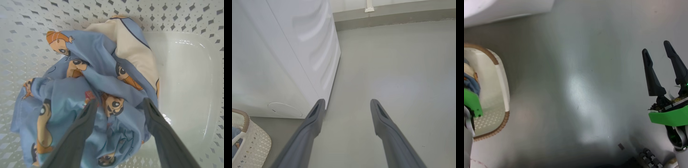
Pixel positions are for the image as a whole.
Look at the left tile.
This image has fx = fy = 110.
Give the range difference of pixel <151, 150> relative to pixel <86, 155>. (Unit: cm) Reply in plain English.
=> Looks like 6.1 cm.
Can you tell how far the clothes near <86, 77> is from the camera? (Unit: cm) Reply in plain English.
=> About 12.2 cm.
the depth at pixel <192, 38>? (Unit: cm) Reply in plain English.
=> I'd say 12.2 cm.
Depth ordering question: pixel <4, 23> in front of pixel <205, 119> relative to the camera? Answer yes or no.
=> yes
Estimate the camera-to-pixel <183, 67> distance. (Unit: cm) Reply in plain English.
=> I'd say 13.9 cm.
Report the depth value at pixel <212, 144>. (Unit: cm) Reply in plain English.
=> About 12.3 cm from the camera.
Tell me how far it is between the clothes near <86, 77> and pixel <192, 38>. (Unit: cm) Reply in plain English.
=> Around 12.9 cm, point to point.
